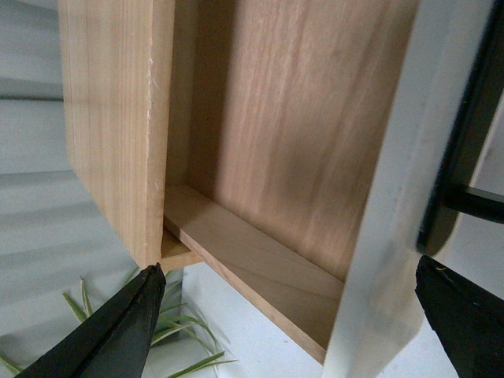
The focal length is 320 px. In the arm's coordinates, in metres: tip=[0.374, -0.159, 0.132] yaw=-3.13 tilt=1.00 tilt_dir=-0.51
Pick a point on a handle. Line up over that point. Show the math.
Handle: pixel (465, 157)
Where the gripper would land: (401, 232)
Error right in the image ≈ 0.037 m
Error up in the image ≈ 0.035 m
Image right, in the arm's axes = (cos(yaw), sin(yaw)) = (cos(-3.13), sin(-3.13)) = (-1.000, -0.012)
Image up, in the arm's axes = (-sin(yaw), cos(yaw)) = (0.012, -1.000)
Move = error right × image right + error up × image up = 0.037 × (-1.000, -0.012) + 0.035 × (0.012, -1.000) = (-0.037, -0.035) m
Target = tip + move = (0.374, -0.159) + (-0.037, -0.035) = (0.337, -0.194) m
Distance to move = √((-0.037)² + (-0.035)²) = 0.051 m
Lined up before the move (within 0.02 m)? 0.051 ≥ 0.02, so no
